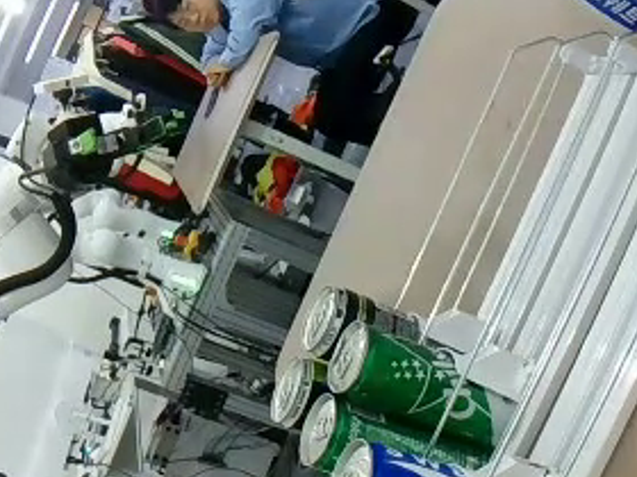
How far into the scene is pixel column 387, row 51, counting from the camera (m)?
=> About 3.0m
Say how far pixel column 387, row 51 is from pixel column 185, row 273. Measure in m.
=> About 1.1m
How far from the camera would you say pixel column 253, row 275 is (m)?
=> About 3.2m
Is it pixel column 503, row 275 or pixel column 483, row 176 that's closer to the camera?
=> Pixel column 503, row 275
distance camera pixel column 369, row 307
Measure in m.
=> About 0.6m
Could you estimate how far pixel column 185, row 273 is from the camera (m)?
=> About 3.0m
